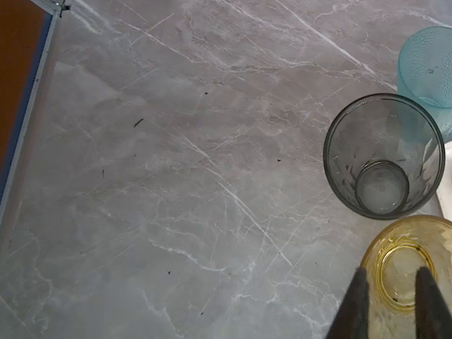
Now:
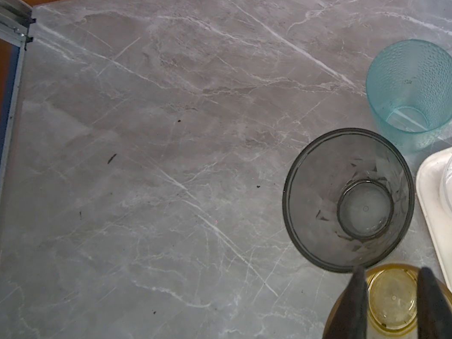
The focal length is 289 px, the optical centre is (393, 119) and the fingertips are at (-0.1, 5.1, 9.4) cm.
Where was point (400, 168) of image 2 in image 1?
[429, 140]
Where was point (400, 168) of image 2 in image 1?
[430, 139]
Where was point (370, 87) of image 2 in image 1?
[400, 68]
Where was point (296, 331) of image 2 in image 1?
[308, 301]
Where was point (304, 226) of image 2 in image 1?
[335, 187]
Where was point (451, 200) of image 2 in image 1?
out of view
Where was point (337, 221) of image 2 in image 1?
[355, 197]
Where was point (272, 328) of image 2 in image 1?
[285, 296]
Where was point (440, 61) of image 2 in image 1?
out of view
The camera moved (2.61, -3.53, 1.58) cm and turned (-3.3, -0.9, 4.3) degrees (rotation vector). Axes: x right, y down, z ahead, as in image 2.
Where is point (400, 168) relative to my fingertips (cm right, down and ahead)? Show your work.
Match in image 1: (430, 139)
Lens distortion: small
Without the rotation = (430, 139) rotated by (3.3, 0.9, -4.3) degrees = (435, 119)
Parallax in y = 119 - 168 = -49 px
Pixels from centre = 119 - 119 = 0 px
Depth = (focal length × move down - pixels from centre × move ahead) / parallax = (289 × (-3.53) - 0 × 1.58) / (-49) = (-1020.17 - 0) / (-49) = -1020.17 / (-49) = 20.8 cm
Right of the camera ≈ 0.5 cm
Down from the camera ≈ 3.3 cm
From the fingertips = (right, down, depth) - fingertips = (0.5, 3.3, 20.8) - (-0.1, 5.1, 9.4) = (0.6, -1.8, 11.4) cm
If I closed now, would that point be between the fingertips? no
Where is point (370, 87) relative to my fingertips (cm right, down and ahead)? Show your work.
Match in image 1: (400, 68)
Lens distortion: small
Without the rotation = (400, 68) rotated by (3.3, 0.9, -4.3) degrees = (400, 50)
Parallax in y = 50 - 87 = -37 px
Pixels from centre = 50 - 119 = -69 px
Depth = (focal length × move down - pixels from centre × move ahead) / parallax = (289 × (-3.53) - (-69) × 1.58) / (-37) = (-1020.17 - (-109.02)) / (-37) = -911.15 / (-37) = 24.6 cm
Right of the camera = (x - centre x) × depth / focal length = (370 - 393) × 24.6 / 289 = -2.0 cm
Down from the camera = (y - centre y) × depth / focal length = (87 - 119) × 24.6 / 289 = -2.7 cm
From the fingertips = (right, down, depth) - fingertips = (-2.0, -2.7, 24.6) - (-0.1, 5.1, 9.4) = (-1.9, -7.8, 15.2) cm
If I closed now, would that point be between the fingertips? no
